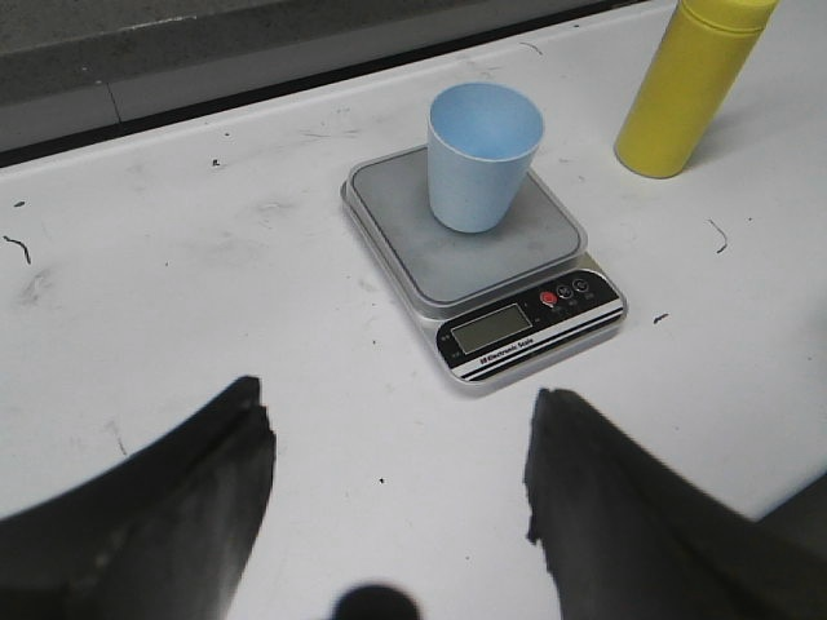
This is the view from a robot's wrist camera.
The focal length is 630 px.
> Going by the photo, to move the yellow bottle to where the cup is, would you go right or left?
left
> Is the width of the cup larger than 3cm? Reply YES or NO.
YES
